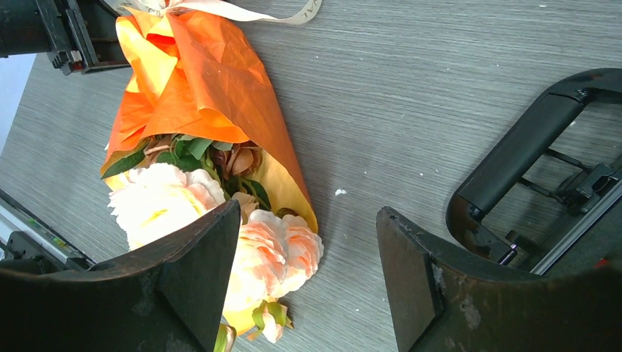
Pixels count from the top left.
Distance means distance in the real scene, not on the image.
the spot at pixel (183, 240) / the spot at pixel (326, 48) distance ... 25.1 centimeters
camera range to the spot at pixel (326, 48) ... 29.9 centimeters
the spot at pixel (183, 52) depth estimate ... 24.2 centimeters
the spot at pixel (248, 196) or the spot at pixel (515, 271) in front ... The spot at pixel (515, 271)
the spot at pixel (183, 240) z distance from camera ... 9.7 centimeters
